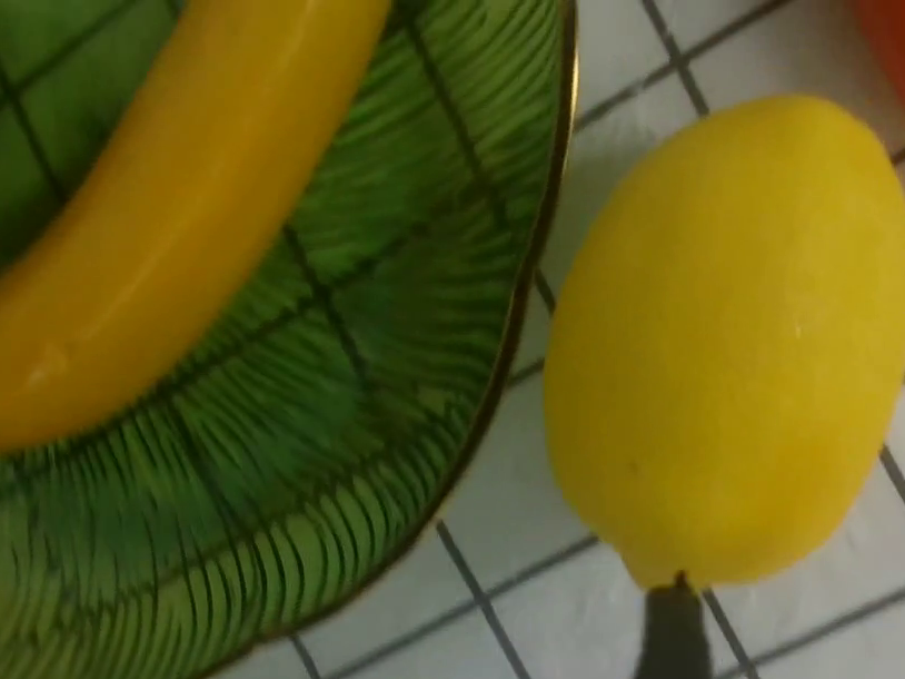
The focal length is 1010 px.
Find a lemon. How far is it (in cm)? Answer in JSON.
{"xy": [733, 334], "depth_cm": 16.7}
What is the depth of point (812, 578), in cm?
22.7
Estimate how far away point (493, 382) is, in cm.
21.2
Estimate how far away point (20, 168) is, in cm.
26.3
